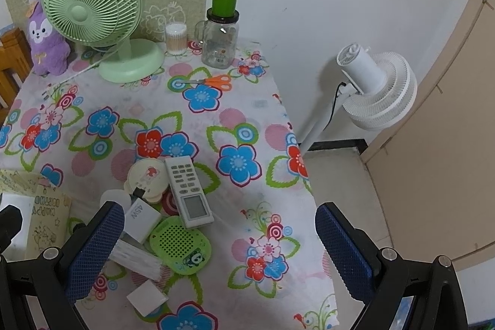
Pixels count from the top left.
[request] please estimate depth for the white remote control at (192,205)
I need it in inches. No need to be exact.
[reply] 13 inches
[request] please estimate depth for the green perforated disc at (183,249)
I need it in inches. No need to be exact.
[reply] 12 inches
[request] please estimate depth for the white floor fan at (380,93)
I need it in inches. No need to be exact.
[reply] 23 inches
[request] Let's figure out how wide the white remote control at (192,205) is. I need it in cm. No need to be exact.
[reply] 5 centimetres
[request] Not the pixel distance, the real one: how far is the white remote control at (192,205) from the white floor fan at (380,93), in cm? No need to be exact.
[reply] 63 centimetres
